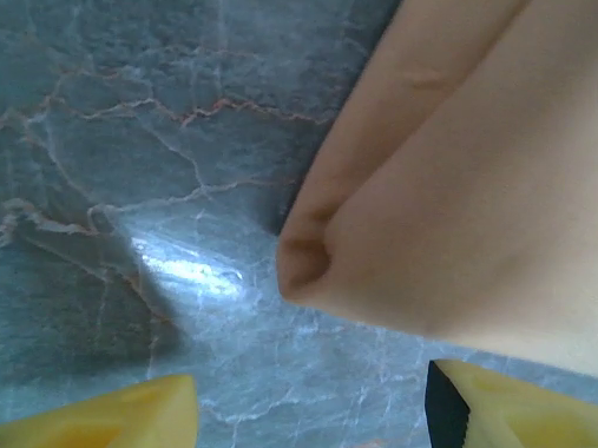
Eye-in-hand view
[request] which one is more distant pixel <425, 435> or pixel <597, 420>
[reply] pixel <425, 435>
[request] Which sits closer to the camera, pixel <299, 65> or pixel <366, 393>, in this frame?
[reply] pixel <299, 65>
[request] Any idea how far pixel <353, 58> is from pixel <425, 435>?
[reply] around 14.1 centimetres
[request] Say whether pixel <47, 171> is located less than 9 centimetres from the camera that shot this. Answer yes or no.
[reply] yes
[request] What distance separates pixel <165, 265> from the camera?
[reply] around 9.0 centimetres
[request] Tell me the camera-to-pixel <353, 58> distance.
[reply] around 8.1 centimetres
